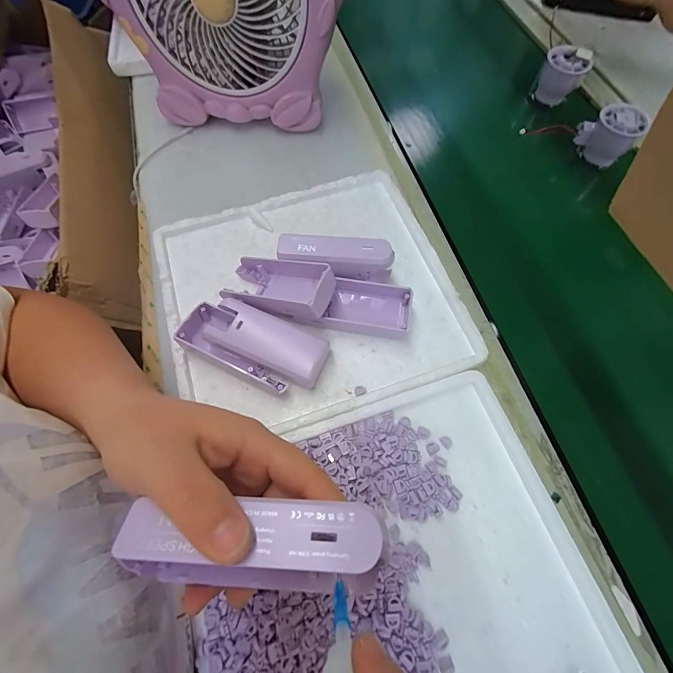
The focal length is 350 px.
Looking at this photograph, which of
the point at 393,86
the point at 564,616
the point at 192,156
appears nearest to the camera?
the point at 564,616

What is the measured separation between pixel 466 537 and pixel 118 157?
2.020ft

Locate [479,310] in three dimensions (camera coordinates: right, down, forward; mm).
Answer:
(150, -27, 362)

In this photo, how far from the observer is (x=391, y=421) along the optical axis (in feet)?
0.973

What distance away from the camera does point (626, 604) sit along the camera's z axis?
10.30 inches

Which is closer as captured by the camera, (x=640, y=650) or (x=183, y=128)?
(x=640, y=650)

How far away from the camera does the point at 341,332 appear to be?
1.087 feet

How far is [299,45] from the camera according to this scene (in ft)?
1.278

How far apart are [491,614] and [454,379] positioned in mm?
170

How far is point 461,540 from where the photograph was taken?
26.4 centimetres

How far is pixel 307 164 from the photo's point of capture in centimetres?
47.6

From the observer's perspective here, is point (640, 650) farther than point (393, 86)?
No

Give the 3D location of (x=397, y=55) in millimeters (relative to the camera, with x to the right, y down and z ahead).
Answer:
(274, -1255, 1544)

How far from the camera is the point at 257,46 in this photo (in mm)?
396

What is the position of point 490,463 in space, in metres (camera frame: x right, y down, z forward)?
(0.126, 0.104, 0.283)

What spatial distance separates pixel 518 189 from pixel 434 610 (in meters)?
0.679

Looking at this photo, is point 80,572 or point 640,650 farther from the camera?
point 640,650

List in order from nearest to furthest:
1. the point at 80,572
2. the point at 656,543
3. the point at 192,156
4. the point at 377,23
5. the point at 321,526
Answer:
1. the point at 321,526
2. the point at 80,572
3. the point at 192,156
4. the point at 656,543
5. the point at 377,23

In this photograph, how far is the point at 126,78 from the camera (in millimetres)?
510

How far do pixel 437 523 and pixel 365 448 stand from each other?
77 mm

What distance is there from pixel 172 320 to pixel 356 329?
6.98 inches

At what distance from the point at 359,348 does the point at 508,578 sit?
0.208 m

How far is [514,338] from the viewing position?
784 millimetres
